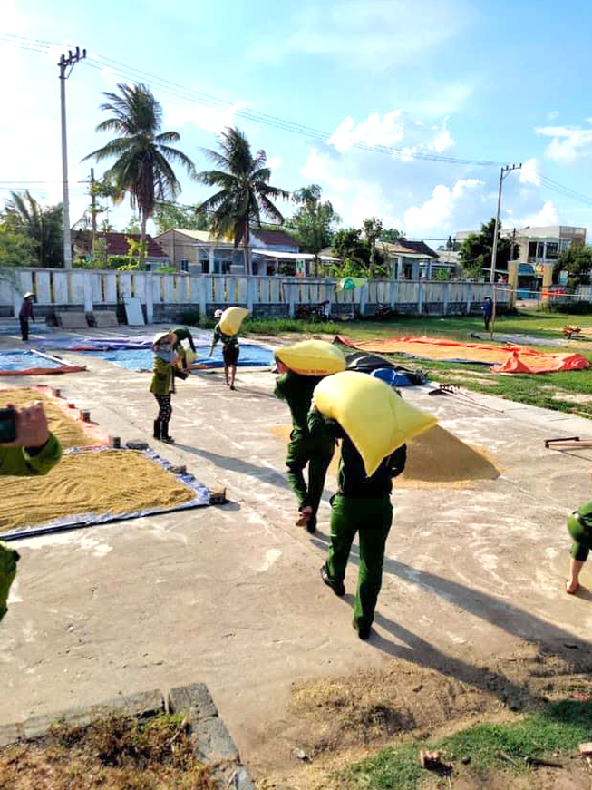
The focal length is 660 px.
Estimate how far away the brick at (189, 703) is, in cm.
336.3
